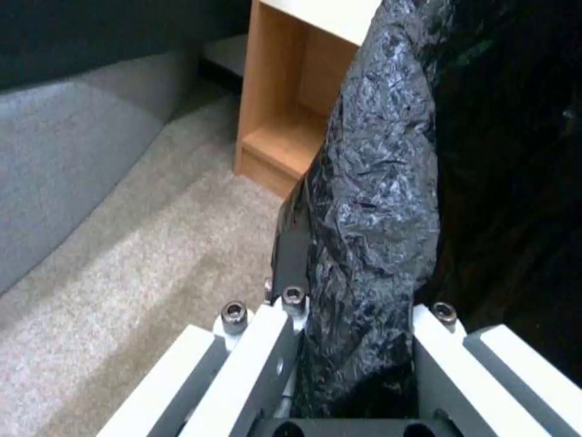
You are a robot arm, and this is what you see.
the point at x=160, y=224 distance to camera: 0.511 meters
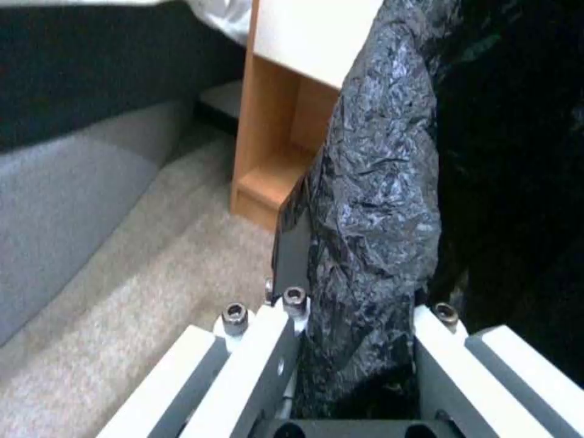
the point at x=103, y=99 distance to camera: 0.409 meters
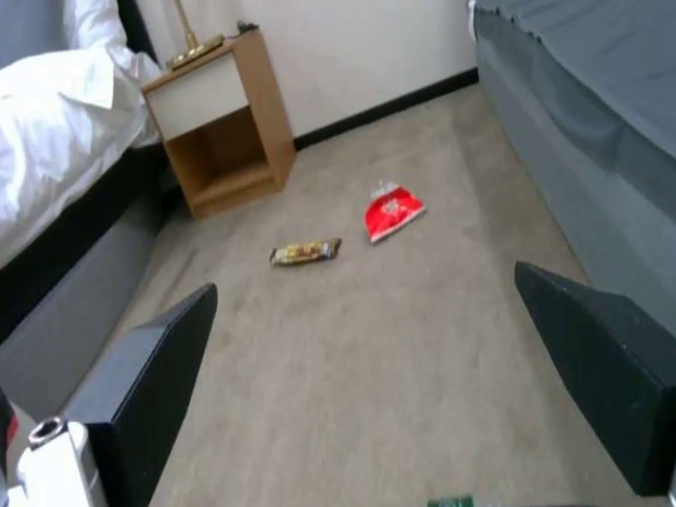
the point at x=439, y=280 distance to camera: 0.793 meters
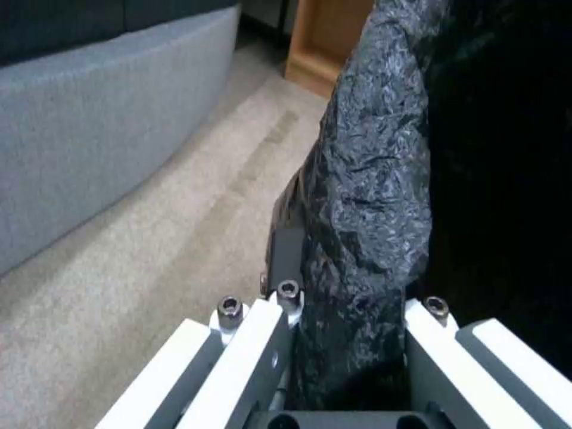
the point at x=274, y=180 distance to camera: 0.640 meters
